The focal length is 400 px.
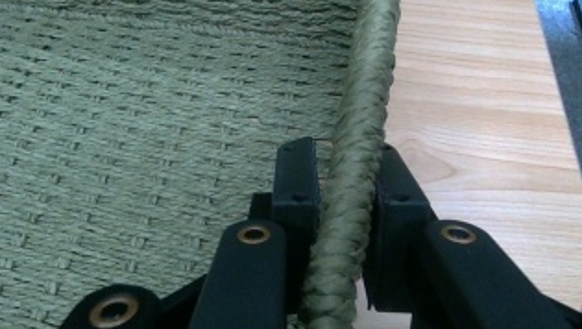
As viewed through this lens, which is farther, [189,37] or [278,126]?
[189,37]

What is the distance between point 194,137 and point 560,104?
20.0 cm

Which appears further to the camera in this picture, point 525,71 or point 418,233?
point 525,71

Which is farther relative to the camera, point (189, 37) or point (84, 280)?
point (189, 37)

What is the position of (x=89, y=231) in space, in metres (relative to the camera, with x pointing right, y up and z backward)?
(-0.090, -0.030, -0.180)

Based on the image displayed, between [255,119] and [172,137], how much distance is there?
0.043 meters

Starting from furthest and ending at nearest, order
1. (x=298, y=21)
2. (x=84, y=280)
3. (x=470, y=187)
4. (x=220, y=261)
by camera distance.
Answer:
(x=298, y=21), (x=470, y=187), (x=84, y=280), (x=220, y=261)

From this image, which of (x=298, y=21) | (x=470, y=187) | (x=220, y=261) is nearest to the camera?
(x=220, y=261)

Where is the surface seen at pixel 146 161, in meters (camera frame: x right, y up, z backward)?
(-0.071, 0.001, -0.198)

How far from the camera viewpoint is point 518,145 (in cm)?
20.6

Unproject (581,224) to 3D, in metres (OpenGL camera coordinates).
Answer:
(0.134, -0.028, -0.184)

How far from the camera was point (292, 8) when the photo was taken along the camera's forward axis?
21.4 centimetres

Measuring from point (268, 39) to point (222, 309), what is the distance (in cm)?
20.0

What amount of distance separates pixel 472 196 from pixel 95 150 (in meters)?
0.187

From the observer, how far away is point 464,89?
22.4 cm

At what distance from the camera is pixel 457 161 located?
0.661 feet

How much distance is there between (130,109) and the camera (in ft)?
0.701

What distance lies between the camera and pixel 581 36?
1.099 meters

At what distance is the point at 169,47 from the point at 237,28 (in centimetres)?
4.1

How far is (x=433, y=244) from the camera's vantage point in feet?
0.229

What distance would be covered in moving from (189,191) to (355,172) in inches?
4.94

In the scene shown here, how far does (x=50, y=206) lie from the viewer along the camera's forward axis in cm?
18.7

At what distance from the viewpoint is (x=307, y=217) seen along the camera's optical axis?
0.257 feet
